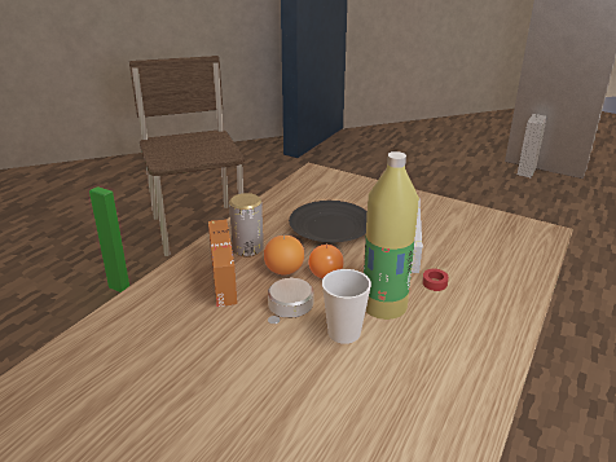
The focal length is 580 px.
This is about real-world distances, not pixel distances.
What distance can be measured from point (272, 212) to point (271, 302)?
0.381m

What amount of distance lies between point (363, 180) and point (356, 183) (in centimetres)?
2.5

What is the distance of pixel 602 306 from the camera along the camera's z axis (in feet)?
8.345

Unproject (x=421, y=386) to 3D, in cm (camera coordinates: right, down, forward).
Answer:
(18.3, 25.0, 92.7)

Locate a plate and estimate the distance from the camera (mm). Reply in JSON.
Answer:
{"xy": [329, 220], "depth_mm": 1374}

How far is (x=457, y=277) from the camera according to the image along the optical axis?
3.874 feet

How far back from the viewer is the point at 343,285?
1.030 metres

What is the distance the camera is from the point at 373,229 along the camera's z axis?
0.990 metres

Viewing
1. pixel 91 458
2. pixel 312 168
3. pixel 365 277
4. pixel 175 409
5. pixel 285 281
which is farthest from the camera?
pixel 312 168

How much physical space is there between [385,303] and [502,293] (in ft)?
0.863

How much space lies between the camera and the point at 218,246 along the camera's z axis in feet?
3.674

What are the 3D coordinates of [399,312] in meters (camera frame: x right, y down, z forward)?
(0.170, 0.151, 1.069)

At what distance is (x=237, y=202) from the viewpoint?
1202 millimetres

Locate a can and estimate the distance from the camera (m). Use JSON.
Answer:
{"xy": [290, 298], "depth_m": 1.070}

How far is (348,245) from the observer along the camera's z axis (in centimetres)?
128.9

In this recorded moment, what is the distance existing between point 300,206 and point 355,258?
0.225 metres

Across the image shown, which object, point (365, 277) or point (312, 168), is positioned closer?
point (365, 277)

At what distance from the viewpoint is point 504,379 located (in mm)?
935

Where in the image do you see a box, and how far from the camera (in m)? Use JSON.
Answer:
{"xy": [223, 263], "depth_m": 1.071}
